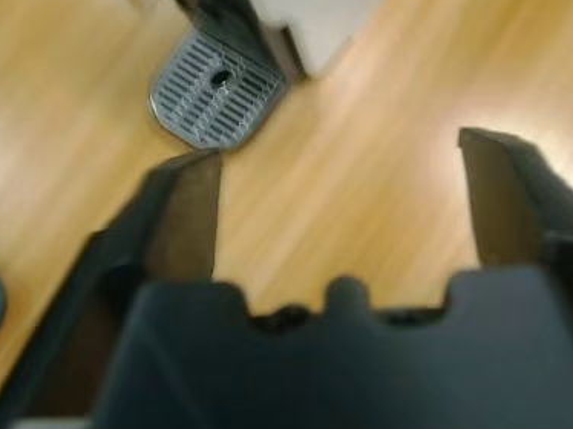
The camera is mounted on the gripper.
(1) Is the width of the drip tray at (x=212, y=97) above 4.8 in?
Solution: nope
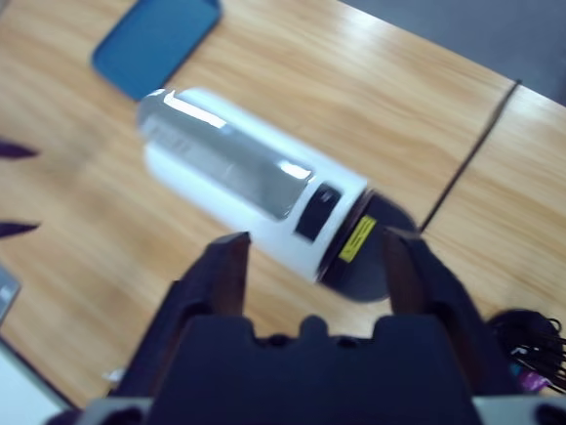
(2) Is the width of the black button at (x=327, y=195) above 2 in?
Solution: nope
